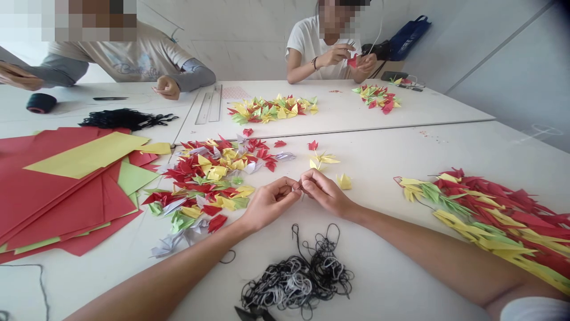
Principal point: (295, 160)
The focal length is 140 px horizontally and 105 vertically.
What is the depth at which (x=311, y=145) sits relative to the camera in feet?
1.334

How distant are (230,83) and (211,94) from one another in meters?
0.175

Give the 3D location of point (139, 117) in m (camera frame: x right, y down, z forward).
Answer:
(-0.511, -0.189, 0.463)

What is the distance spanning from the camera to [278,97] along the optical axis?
575mm

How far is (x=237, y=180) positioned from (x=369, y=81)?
3.508 ft

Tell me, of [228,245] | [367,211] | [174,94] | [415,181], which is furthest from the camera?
[174,94]

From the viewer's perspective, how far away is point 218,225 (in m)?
0.249

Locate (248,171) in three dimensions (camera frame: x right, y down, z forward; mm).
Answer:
(-110, 33, 337)

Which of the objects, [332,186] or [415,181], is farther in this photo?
[415,181]

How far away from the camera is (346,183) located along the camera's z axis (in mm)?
322

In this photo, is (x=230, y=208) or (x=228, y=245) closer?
(x=228, y=245)

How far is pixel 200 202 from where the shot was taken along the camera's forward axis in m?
0.271

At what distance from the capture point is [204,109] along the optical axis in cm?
52.6

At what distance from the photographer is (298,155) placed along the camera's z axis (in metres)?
0.390

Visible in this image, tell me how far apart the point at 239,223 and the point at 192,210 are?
117mm

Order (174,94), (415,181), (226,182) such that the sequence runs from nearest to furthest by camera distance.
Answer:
(226,182), (415,181), (174,94)

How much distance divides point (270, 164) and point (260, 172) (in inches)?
1.47

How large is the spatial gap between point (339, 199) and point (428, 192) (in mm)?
250

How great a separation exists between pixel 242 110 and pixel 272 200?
43.4 centimetres

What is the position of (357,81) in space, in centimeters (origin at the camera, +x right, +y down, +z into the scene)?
(35.9, -59.4, 79.4)

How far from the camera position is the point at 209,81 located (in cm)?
69.0

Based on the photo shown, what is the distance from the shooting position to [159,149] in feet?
1.196

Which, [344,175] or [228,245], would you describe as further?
[344,175]
